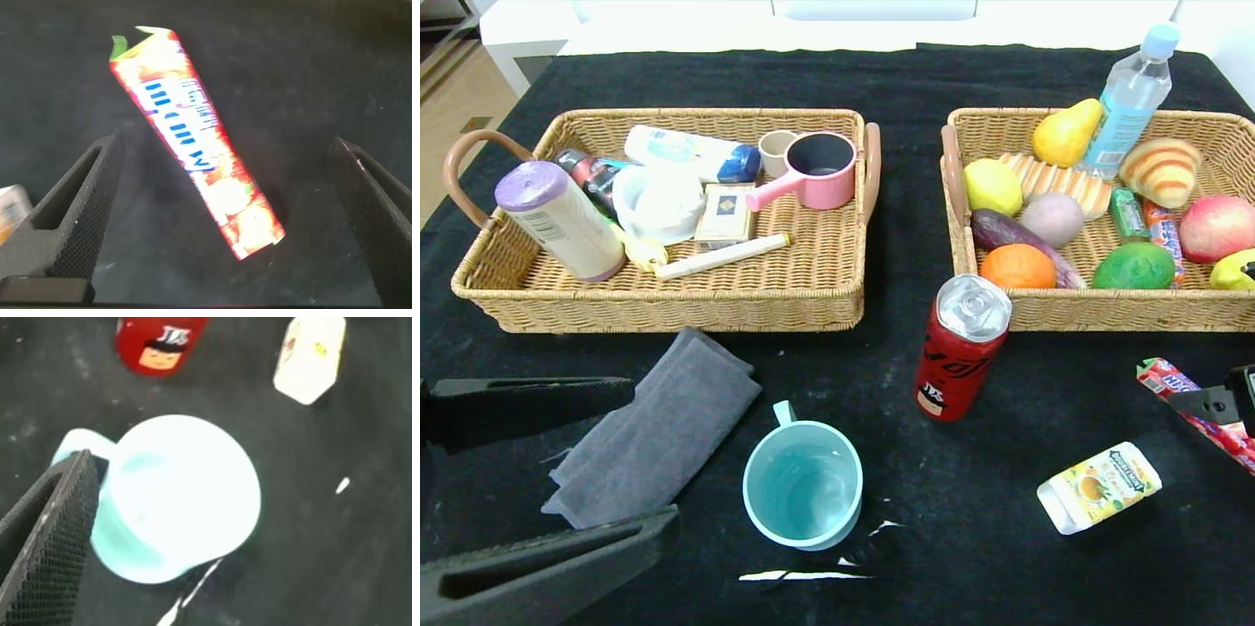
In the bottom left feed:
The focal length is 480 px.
The photo places the mug at 173,499 at a depth of 240 mm.
From the lens, the surface at 343,452 is about 429 mm away.
From the viewpoint of this photo, the surface at 126,541 is 243 mm away.
From the lens, the surface at 144,396 is about 367 mm away.
